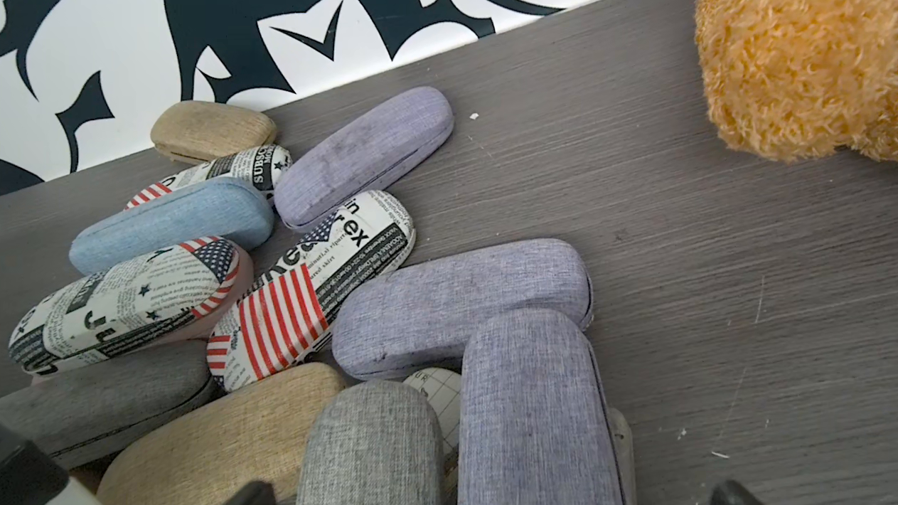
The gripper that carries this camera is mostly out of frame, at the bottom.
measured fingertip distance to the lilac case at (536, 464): 9.5 centimetres.
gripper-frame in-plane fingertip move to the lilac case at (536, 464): 1.3 centimetres to the right, 6.8 centimetres down.
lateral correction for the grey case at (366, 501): Left.
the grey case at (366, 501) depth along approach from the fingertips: 6.0 centimetres.
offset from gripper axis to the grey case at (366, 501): 5.3 centimetres to the left, 8.4 centimetres down.
